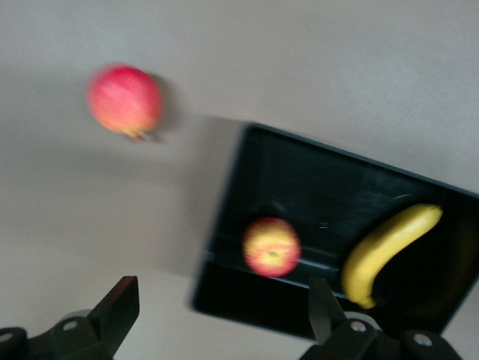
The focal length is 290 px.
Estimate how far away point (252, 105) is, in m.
0.380
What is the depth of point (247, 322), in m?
0.375
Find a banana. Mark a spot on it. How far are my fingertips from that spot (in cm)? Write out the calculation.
Where the fingertips would meet: at (223, 293), depth ~ 16.4 cm
Banana: at (408, 225), depth ~ 38.7 cm
Ahead = object depth - fingertip depth = 38.7 - 16.4 = 22.3 cm
Right of the fingertips ~ 23.4 cm
Down from the fingertips ~ -0.6 cm
Distance = sqrt(ahead**2 + right**2 + down**2) = sqrt(22.3**2 + 23.4**2 + (-0.6)**2) = 32.3 cm
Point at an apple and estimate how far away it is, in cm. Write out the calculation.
Pixel: (272, 245)
Edges: (272, 217), (272, 276)
Apparent size = 276 - 217 = 59 px
True size ~ 7.8 cm
Distance = focal length * true size / apparent size = 290 * 7.8 / 59 = 38.3 cm
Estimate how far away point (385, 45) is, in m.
0.355
